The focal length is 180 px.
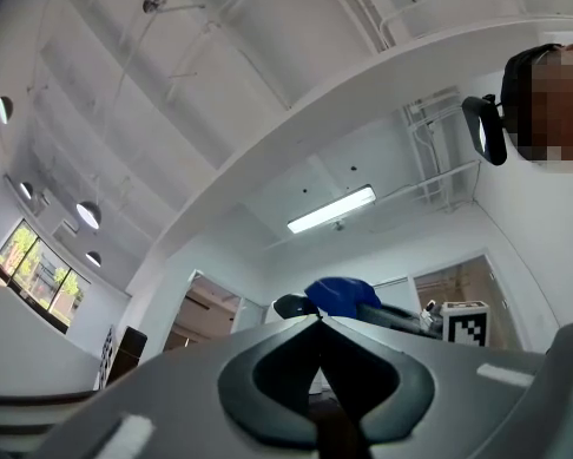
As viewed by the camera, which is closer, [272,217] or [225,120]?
[225,120]

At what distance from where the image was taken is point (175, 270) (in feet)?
7.765

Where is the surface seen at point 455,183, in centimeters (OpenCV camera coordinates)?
(255.5, -74.0, 194.4)

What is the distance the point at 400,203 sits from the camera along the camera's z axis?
8.459 ft

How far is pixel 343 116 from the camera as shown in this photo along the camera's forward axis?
68.8cm

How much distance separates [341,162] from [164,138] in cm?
280.7

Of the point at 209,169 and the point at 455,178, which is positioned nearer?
the point at 455,178

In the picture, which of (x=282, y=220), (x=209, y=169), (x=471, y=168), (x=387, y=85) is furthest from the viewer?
(x=282, y=220)

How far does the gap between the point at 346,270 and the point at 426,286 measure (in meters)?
1.171

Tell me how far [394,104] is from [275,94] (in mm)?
1708

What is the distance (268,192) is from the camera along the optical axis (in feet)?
10.159

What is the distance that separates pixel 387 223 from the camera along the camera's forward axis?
2552 mm

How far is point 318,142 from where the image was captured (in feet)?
2.633

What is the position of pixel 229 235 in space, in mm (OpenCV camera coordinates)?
(-1057, 107, 3287)

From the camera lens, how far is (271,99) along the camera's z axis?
74.14 inches

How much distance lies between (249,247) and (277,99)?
2.592m

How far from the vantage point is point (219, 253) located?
3.040 meters
